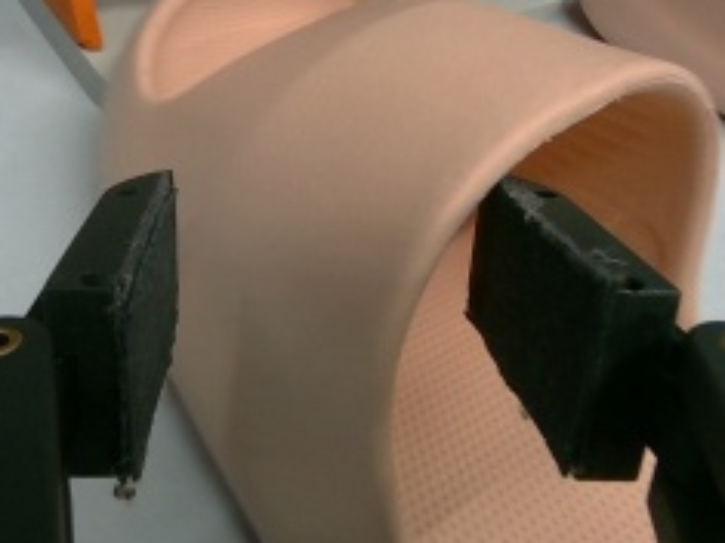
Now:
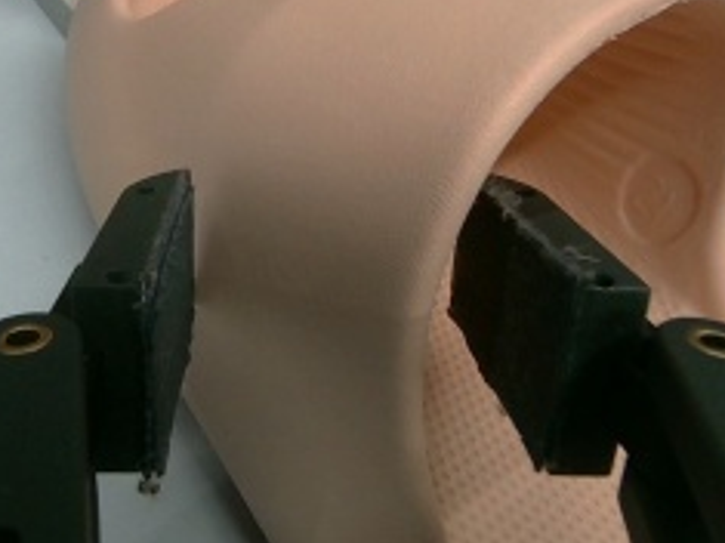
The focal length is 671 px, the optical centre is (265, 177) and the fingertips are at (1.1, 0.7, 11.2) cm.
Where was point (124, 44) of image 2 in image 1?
[150, 125]
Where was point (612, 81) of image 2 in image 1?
[573, 159]
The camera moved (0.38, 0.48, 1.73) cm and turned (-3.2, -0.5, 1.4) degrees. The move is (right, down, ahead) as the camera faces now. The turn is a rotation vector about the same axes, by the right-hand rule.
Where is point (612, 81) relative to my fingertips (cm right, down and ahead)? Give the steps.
In image 1: (573, 159)
Lens distortion: small
Corrected for the turn = (573, 159) rotated by (3.2, 0.5, -1.4) degrees = (580, 114)
Shift in y = 114 − 81 = 33 px
Pixels from centre = 114 − 177 = -63 px
Depth = (focal length × move down − pixels from centre × move ahead) ÷ shift = (671 × 0.48 − (-63) × 1.73) ÷ 33 = (322.08 − (-108.99)) ÷ 33 = 431.07 ÷ 33 = 13.1 cm
Right of the camera = (x − centre x) × depth ÷ focal length = (612 − 265) × 13.1 ÷ 671 = 6.8 cm
Down from the camera = (y − centre y) × depth ÷ focal length = (81 − 177) × 13.1 ÷ 671 = -1.9 cm
From the fingertips = (right, down, depth) − fingertips = (6.8, -1.9, 13.1) − (1.1, 0.7, 11.2) = (5.7, -2.6, 1.9) cm
If I closed now, would that point be between the fingertips? no
